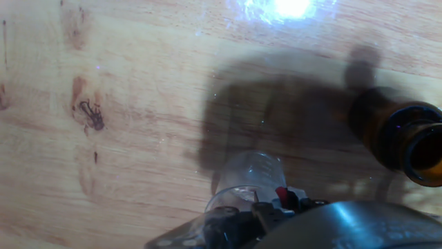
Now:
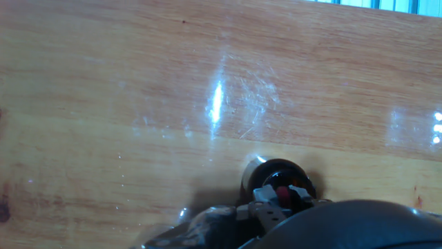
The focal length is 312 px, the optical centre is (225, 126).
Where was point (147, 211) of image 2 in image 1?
[240, 133]
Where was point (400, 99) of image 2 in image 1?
out of view
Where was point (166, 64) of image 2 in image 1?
out of view
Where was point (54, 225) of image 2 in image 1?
[147, 138]
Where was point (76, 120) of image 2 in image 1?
[165, 28]
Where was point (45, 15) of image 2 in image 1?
out of view
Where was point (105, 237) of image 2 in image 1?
[196, 154]
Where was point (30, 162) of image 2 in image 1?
[118, 72]
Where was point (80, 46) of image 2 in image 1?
out of view
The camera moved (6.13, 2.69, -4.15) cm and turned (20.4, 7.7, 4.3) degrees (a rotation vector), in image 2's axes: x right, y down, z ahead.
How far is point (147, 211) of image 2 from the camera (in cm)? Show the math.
Match in image 1: (240, 133)
Lens distortion: small
Without the rotation = (240, 133) rotated by (-20.4, -7.7, -4.3) degrees = (202, 251)
Shift in x = 202 - 147 = 55 px
Pixels from centre = 202 - 225 = -23 px
Depth = (focal length * move right - pixels from centre * move ahead) / shift = (312 * 6.13 - (-23) * (-4.15)) / 55 = (1912.56 - 95.45) / 55 = 1817.11 / 55 = 33.0 cm
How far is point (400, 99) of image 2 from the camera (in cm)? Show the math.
Match in image 1: out of view, so can't triangulate
Depth ~ 34.9 cm
